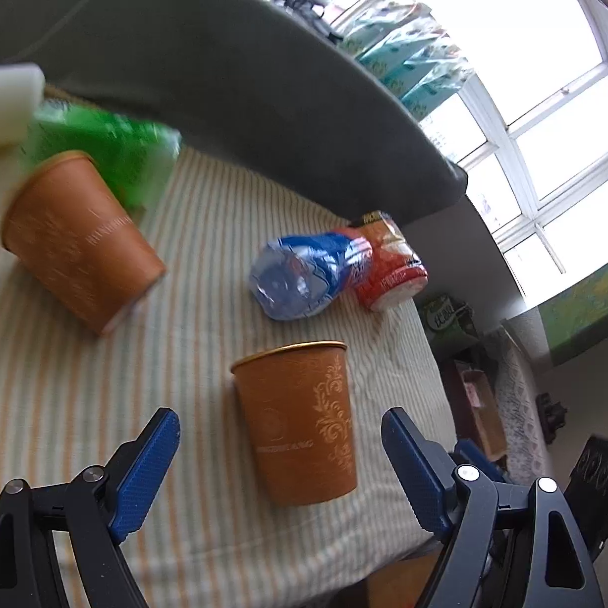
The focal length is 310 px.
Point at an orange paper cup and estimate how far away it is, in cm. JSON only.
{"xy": [301, 421], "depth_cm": 14.5}
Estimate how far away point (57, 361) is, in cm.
12.9
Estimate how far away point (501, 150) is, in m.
1.01
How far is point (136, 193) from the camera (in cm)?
17.8
